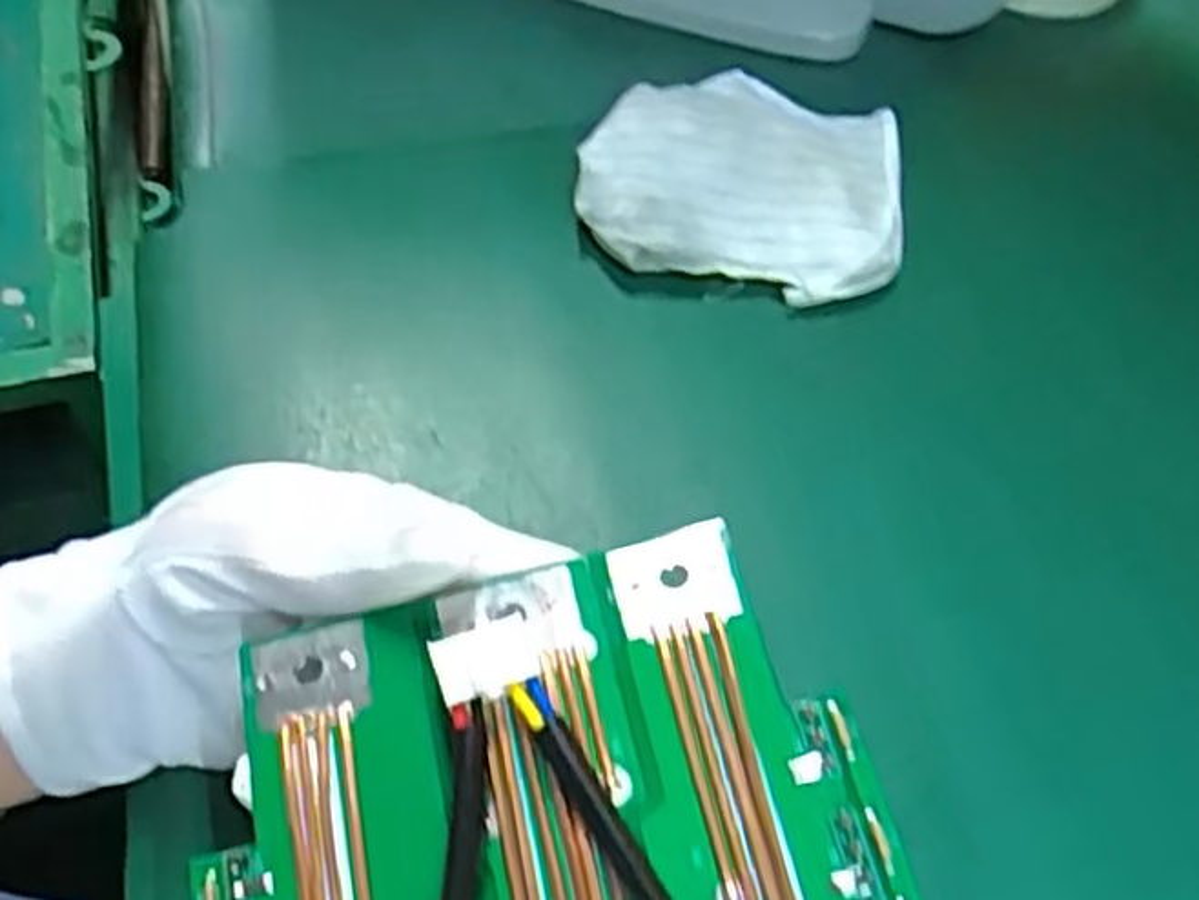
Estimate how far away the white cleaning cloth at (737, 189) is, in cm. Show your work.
Endpoints: (577, 147), (903, 222)
Physical size ≈ 13.0 cm
Apparent size = √((903 - 577)² + (222 - 147)²) = 335 px
Focal length ≈ 1140 px
Distance = focal length · physical size / apparent size = 1140 · 13.0 / 335 = 44.2 cm
